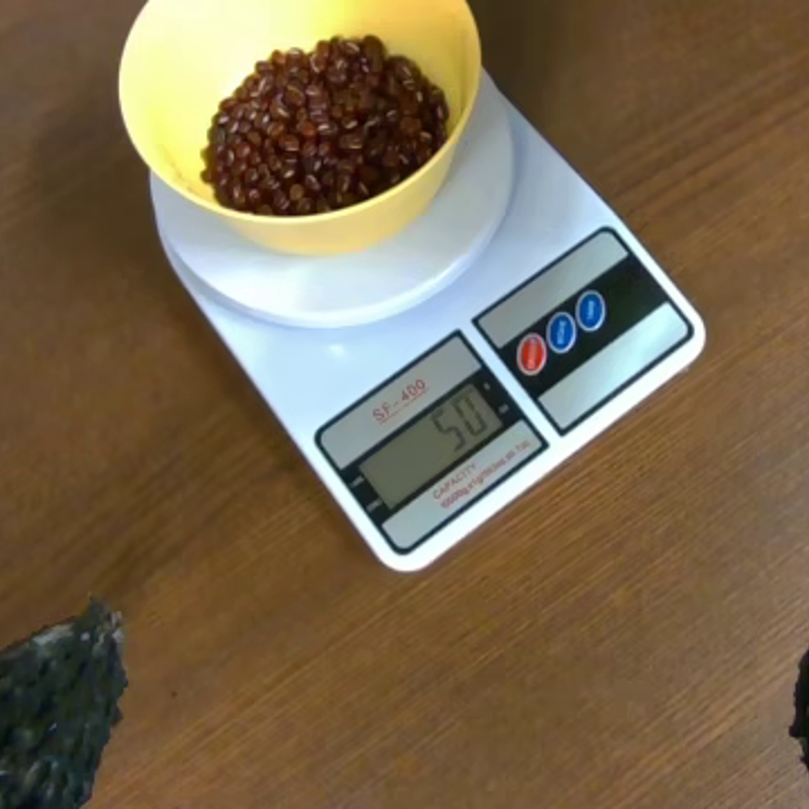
Input: Move the jaws to point at the bowl at <167, 165>: how far each way? Measure in centimeters. Just the number. Use signs: + is left and down.
Output: (+10.7, -3.6)
Input: Is the scale at <616, 338> leftward or rightward of the gripper?
Output: right
